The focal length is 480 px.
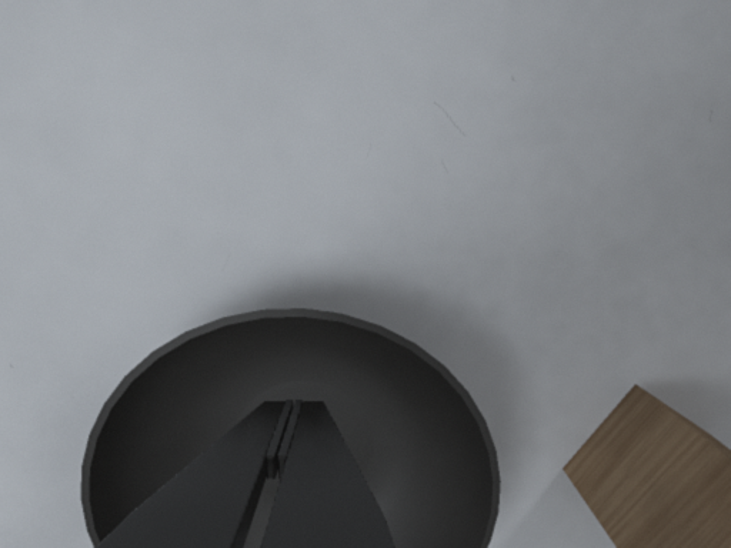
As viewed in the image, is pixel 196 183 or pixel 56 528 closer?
pixel 196 183

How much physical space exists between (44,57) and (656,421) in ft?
0.93

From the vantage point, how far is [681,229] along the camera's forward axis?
20.7 centimetres

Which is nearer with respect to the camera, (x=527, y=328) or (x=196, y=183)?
(x=196, y=183)

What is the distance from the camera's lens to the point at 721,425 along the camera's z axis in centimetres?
23.3

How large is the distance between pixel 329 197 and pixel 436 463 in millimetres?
125

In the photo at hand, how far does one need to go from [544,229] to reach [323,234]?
0.09 m

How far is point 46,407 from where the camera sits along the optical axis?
21.6 cm

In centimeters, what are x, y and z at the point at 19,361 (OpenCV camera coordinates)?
(-15.1, 3.8, 21.0)

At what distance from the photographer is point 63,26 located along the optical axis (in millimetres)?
178

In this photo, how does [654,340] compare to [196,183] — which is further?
[654,340]

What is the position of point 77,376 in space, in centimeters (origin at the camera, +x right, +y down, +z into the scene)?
(-12.7, 4.5, 21.3)

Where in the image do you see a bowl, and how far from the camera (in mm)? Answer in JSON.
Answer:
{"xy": [280, 358], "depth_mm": 209}

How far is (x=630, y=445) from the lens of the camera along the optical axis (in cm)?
20.9

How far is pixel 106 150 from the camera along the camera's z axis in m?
0.19

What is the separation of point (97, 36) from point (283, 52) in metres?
0.07

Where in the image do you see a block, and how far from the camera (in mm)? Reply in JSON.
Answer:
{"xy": [654, 477], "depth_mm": 191}

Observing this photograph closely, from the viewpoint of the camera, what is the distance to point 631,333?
219mm

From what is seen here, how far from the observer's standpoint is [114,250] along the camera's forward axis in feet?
0.66
